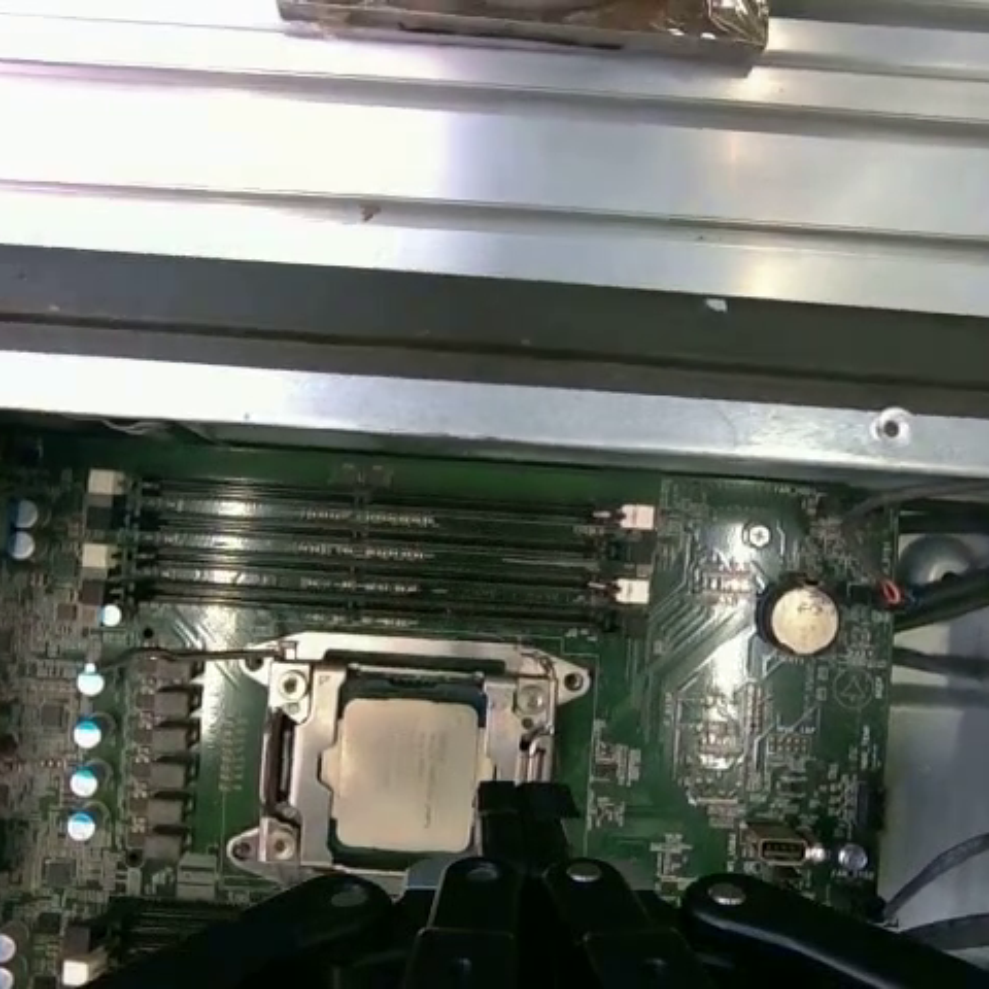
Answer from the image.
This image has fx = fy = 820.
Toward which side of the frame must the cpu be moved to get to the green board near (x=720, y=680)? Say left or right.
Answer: Right.
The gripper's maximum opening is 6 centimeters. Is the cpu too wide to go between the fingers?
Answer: No.
